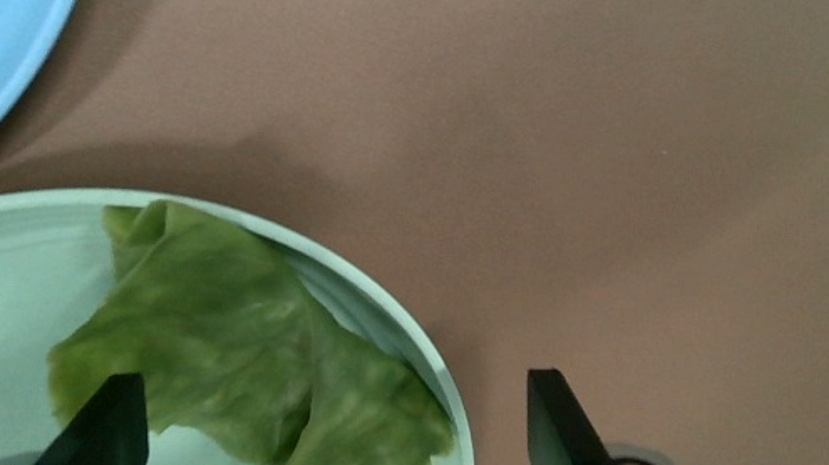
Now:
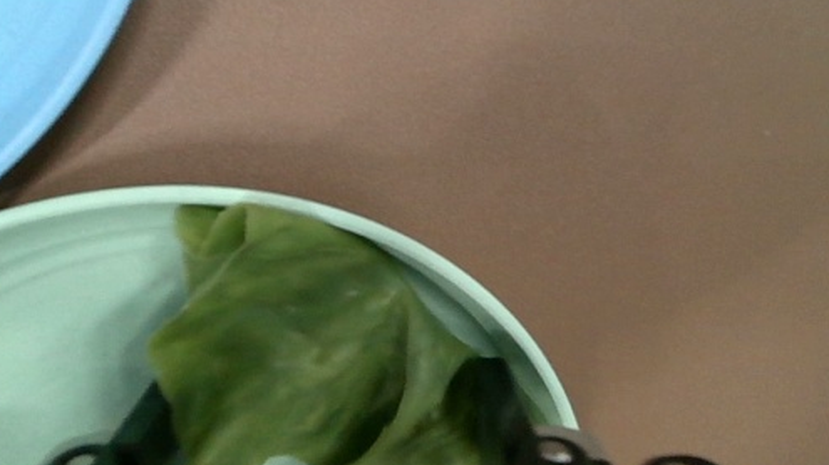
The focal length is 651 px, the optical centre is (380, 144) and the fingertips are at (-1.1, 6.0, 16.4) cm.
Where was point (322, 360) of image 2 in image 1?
[226, 361]
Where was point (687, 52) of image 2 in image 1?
[592, 77]
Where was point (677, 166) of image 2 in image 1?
[579, 178]
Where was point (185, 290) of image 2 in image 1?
[114, 273]
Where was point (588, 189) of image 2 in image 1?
[495, 197]
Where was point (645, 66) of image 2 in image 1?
[553, 88]
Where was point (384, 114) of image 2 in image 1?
[309, 125]
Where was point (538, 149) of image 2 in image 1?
[450, 160]
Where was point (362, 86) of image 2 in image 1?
[288, 98]
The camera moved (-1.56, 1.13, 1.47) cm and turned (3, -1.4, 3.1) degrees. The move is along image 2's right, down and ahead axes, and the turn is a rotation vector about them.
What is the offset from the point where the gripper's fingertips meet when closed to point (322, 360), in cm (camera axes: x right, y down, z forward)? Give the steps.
Match in image 1: (226, 361)
Lens distortion: small
With the camera's turn undone = (226, 361) rotated by (-3, 1.4, -3.1) degrees = (253, 406)
Disparity in x = 253 - 322 = -69 px
Pixels from centre = 253 - 380 = -127 px
Depth = (focal length * move right - pixels from centre * move ahead) / disparity = (651 * (-1.56) - (-127) * 1.47) / (-69) = (-1015.56 - (-186.69)) / (-69) = -828.87 / (-69) = 12.0 cm
Right of the camera = (x - centre x) * depth / focal length = (322 - 380) * 12.0 / 651 = -1.1 cm
Down from the camera = (y - centre y) * depth / focal length = (360 - 144) * 12.0 / 651 = 4.0 cm
Offset = (right, down, depth) - fingertips = (-1.1, 4.0, 12.0) - (-1.1, 6.0, 16.4) = (0.0, -2.0, -4.4) cm
Between the fingers? no
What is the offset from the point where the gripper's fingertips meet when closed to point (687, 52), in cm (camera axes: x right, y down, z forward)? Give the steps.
Match in image 1: (592, 77)
Lens distortion: small
With the camera's turn undone = (592, 77) rotated by (-3, 1.4, -3.1) degrees = (606, 99)
Disparity in x = 606 - 687 = -81 px
Pixels from centre = 606 - 380 = 226 px
Depth = (focal length * move right - pixels from centre * move ahead) / disparity = (651 * (-1.56) - 226 * 1.47) / (-81) = (-1015.56 - 332.22) / (-81) = -1347.78 / (-81) = 16.6 cm
Right of the camera = (x - centre x) * depth / focal length = (687 - 380) * 16.6 / 651 = 7.8 cm
Down from the camera = (y - centre y) * depth / focal length = (52 - 144) * 16.6 / 651 = -2.3 cm
Offset = (right, down, depth) - fingertips = (7.8, -2.3, 16.6) - (-1.1, 6.0, 16.4) = (8.9, -8.3, 0.2) cm
Between the fingers? no
